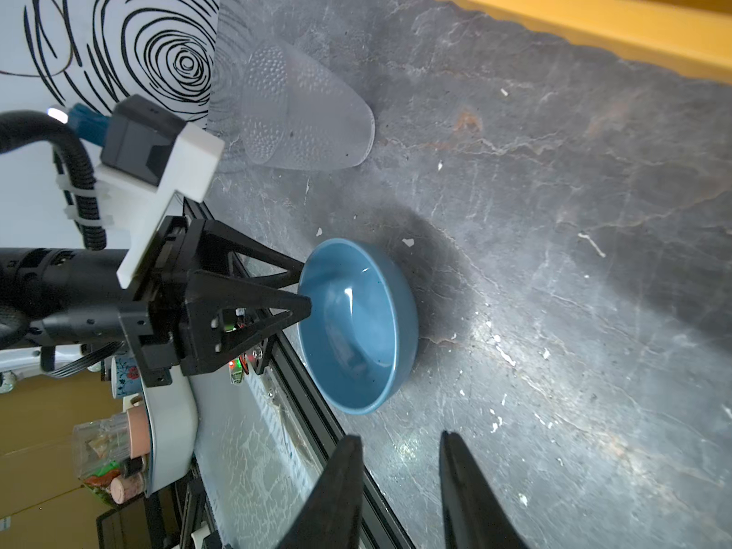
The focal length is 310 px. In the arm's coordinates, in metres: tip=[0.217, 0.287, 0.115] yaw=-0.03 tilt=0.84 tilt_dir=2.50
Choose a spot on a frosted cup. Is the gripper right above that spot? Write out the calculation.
Frosted cup: pixel (306, 119)
Going straight down, the gripper lands at: (522, 362)
Gap right in the picture ≈ -0.107 m
Gap up in the picture ≈ 0.136 m
Picture right, in the arm's axes = (cos(yaw), sin(yaw)) = (cos(-0.03), sin(-0.03)) = (1.000, -0.030)
Picture up, in the arm's axes = (-sin(yaw), cos(yaw)) = (0.030, 1.000)
Move = gap right · picture right + gap up · picture up = -0.107 · (1.000, -0.030) + 0.136 · (0.030, 1.000) = (-0.103, 0.139) m
Goal = tip + move = (0.217, 0.287) + (-0.103, 0.139) = (0.114, 0.426) m
Distance to move = √((-0.103)² + 0.139²) = 0.173 m
Lined up (within 0.02 m)? 0.173 ≥ 0.02, so no
